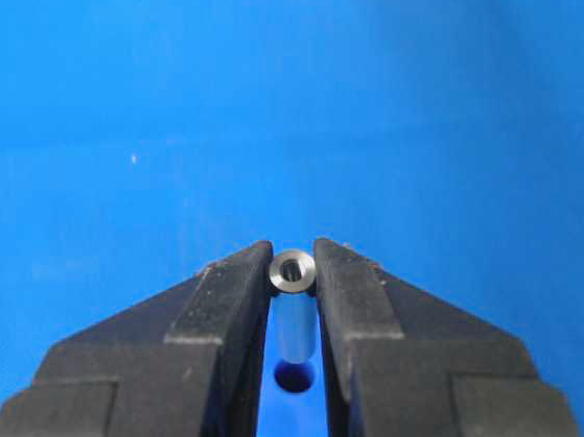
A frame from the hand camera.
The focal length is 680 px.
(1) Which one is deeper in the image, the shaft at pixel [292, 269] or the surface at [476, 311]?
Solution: The surface at [476, 311].
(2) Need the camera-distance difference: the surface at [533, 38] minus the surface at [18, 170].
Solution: 7.5 centimeters.
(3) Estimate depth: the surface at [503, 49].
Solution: 37.5 centimeters.
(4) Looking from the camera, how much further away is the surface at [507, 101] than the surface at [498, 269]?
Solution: 5.8 centimeters.
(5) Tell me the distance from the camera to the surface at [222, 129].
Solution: 32.9 centimeters.
